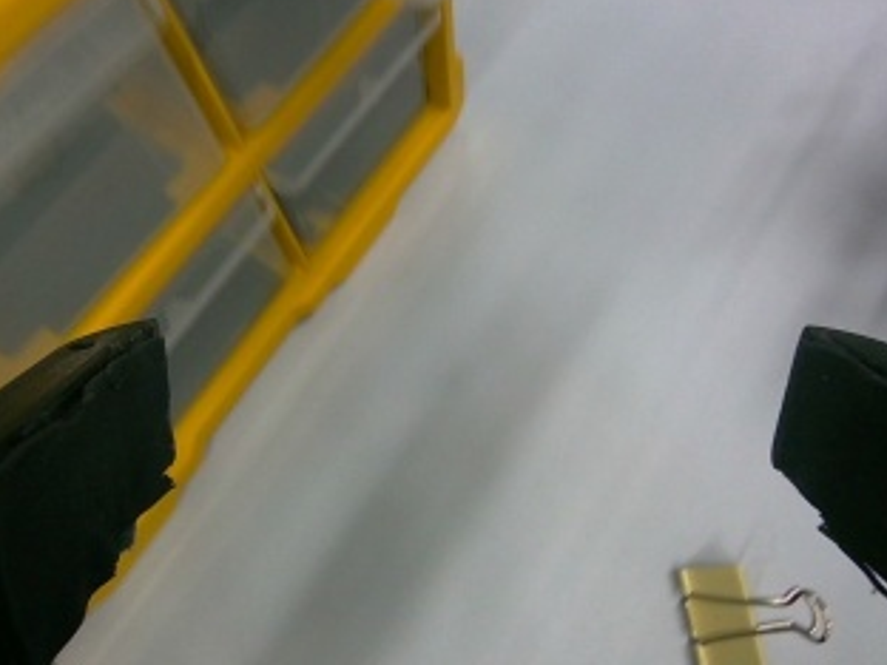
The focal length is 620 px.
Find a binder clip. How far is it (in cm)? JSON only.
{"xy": [726, 629], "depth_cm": 25.0}
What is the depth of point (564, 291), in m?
0.324
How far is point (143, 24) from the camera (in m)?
0.163
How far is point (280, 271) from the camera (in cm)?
30.1
